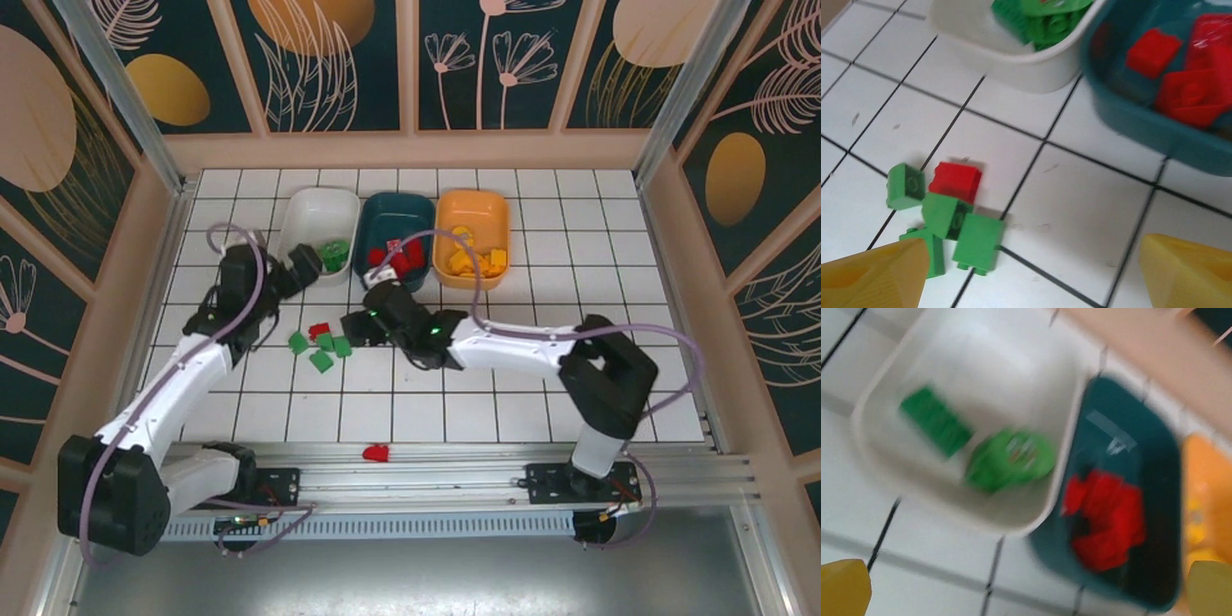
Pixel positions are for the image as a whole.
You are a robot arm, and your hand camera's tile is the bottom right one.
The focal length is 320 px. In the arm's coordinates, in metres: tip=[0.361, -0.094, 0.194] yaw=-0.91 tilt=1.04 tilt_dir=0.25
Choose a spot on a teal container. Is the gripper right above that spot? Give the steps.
Teal container: at (1155, 457)
Going straight down, the gripper lands at: (883, 598)
Gap right in the image ≈ 0.305 m
Gap up in the image ≈ 0.180 m
Image right, in the arm's axes = (cos(yaw), sin(yaw)) = (cos(-0.91), sin(-0.91)) = (0.614, -0.790)
Image up, in the arm's axes = (-sin(yaw), cos(yaw)) = (0.790, 0.614)
Move = gap right × image right + gap up × image up = 0.305 × (0.614, -0.790) + 0.180 × (0.790, 0.614) = (0.329, -0.130) m
Goal = tip + move = (0.361, -0.094) + (0.329, -0.130) = (0.690, -0.224) m
Distance to move = √(0.329² + (-0.130)²) = 0.354 m
Lined up (within 0.02 m)? 0.354 ≥ 0.02, so no
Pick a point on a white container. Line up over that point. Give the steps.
White container: at (886, 367)
Going straight down, the gripper lands at: (883, 598)
Gap right in the image ≈ -0.040 m
Gap up in the image ≈ 0.146 m
Image right, in the arm's axes = (cos(yaw), sin(yaw)) = (cos(-0.91), sin(-0.91)) = (0.614, -0.790)
Image up, in the arm's axes = (-sin(yaw), cos(yaw)) = (0.790, 0.614)
Move = gap right × image right + gap up × image up = -0.040 × (0.614, -0.790) + 0.146 × (0.790, 0.614) = (0.091, 0.121) m
Goal = tip + move = (0.361, -0.094) + (0.091, 0.121) = (0.452, 0.027) m
Distance to move = √(0.091² + 0.121²) = 0.151 m
Lined up already (within 0.02 m)? 0.151 ≥ 0.02, so no
